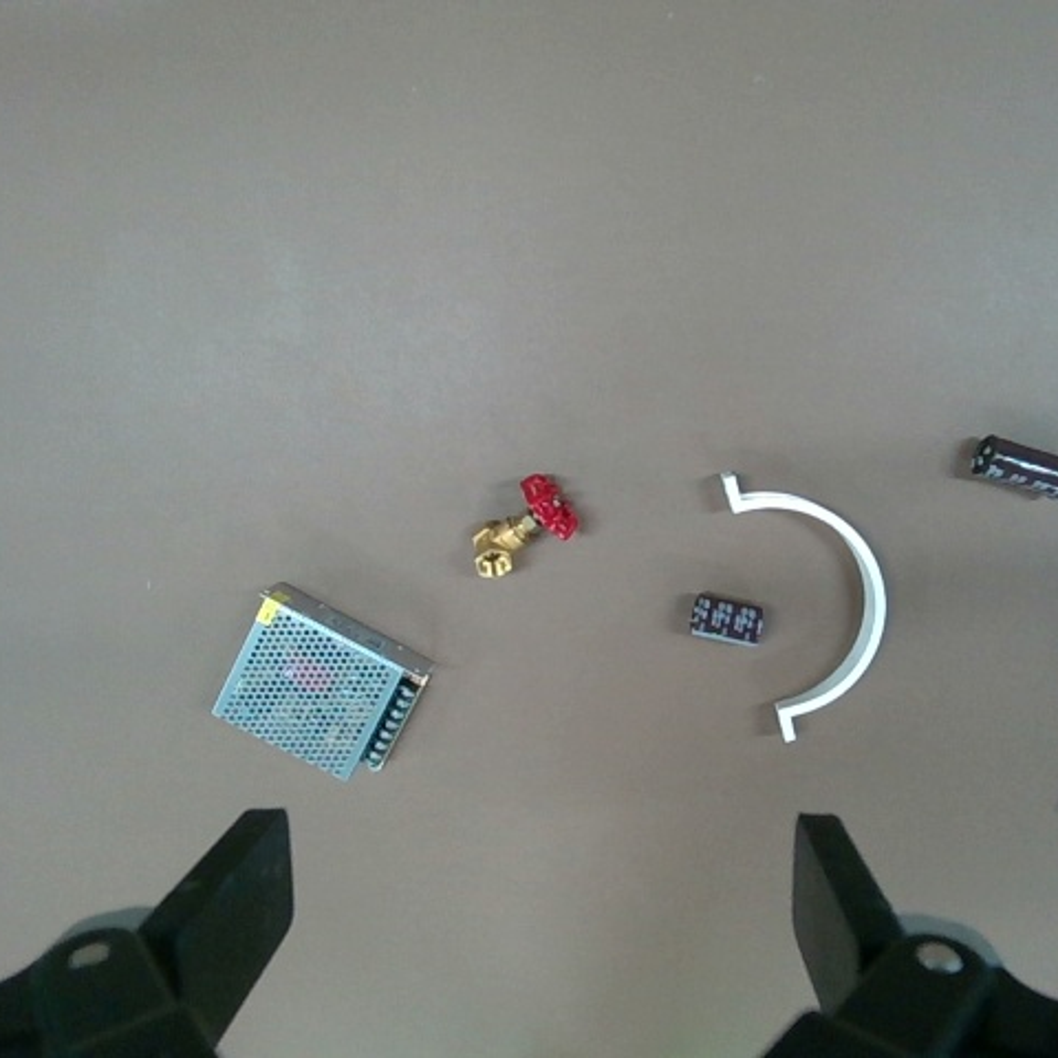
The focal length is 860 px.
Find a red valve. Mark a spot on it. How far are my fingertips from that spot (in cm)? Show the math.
Where the fingertips would meet: at (541, 861), depth ≈ 16.4 cm
Red valve: at (547, 501), depth ≈ 58.5 cm
Forward = object depth - fingertip depth = 58.5 - 16.4 = 42.1 cm
Right of the fingertips ≈ -2.2 cm
Down from the fingertips ≈ -8.8 cm
Straight-line distance = √(forward² + right² + down²) = √(42.1² + (-2.2)² + (-8.8)²) = 43.1 cm
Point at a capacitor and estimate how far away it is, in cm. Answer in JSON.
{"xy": [1001, 461], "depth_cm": 57.6}
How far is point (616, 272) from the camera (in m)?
0.589
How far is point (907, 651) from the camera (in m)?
0.628
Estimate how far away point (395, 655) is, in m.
0.618
